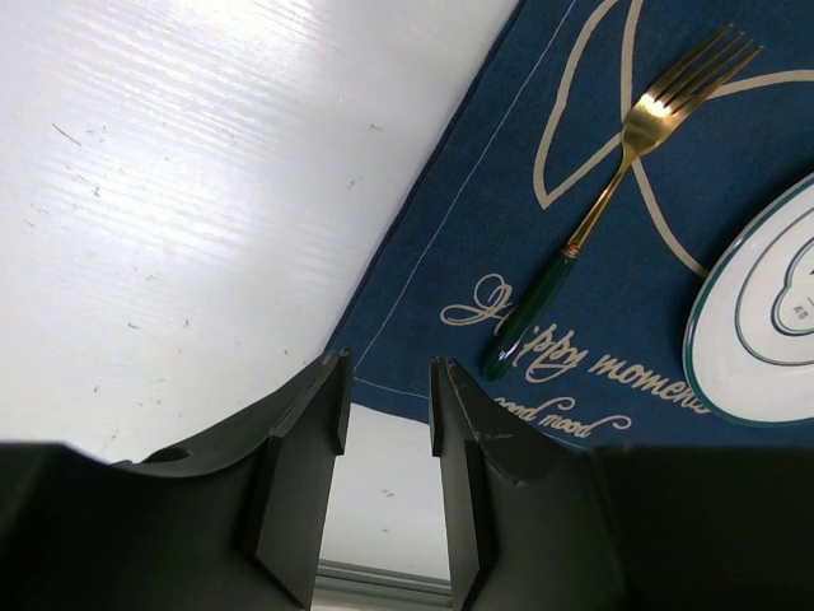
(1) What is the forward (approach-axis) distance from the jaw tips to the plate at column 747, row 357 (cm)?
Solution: 8.5 cm
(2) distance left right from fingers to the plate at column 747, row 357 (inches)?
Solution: right 8.2 in
